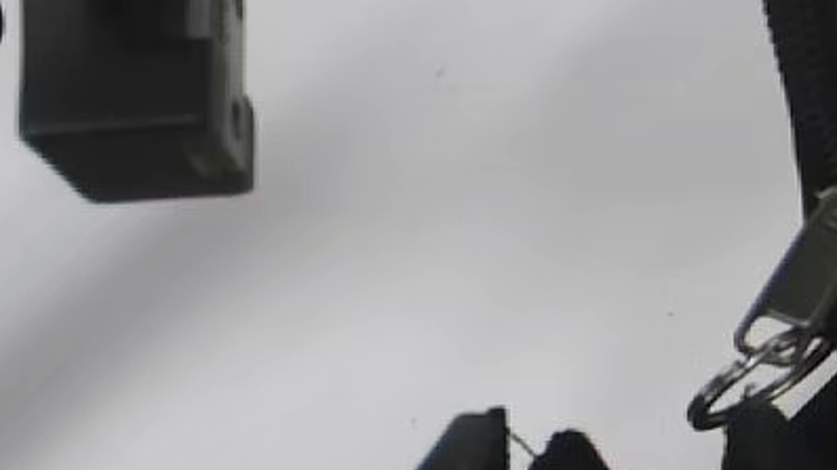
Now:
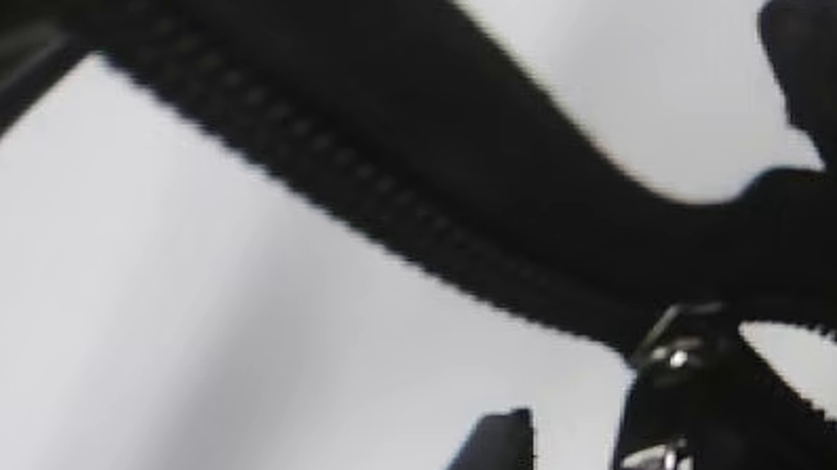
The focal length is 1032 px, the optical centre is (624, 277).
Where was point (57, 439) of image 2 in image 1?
[21, 187]
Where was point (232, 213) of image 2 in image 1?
[283, 54]
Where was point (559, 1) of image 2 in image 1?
out of view
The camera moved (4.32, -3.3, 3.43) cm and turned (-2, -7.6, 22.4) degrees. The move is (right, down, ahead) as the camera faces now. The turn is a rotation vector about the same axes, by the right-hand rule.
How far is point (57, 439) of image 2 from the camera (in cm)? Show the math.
Match in image 1: (21, 187)
Lens distortion: small
With the camera's turn undone = (21, 187) rotated by (2, 7.6, -22.4) degrees = (193, 355)
Disparity in x = 193 − 57 = 136 px
Pixels from centre = 193 − 624 = -431 px
Depth = (focal length × move right − pixels from centre × move ahead) ÷ disparity = (1032 × 4.32 − (-431) × 3.43) ÷ 136 = (4458.24 − (-1478.33)) ÷ 136 = 5936.57 ÷ 136 = 43.7 cm
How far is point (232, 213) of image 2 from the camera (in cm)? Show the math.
Match in image 1: (283, 54)
Lens distortion: small
With the camera's turn undone = (283, 54) rotated by (2, 7.6, -22.4) degrees = (361, 143)
Disparity in x = 361 − 232 = 129 px
Pixels from centre = 361 − 624 = -263 px
Depth = (focal length × move right − pixels from centre × move ahead) ÷ disparity = (1032 × 4.32 − (-263) × 3.43) ÷ 129 = (4458.24 − (-902.09)) ÷ 129 = 5360.33 ÷ 129 = 41.6 cm
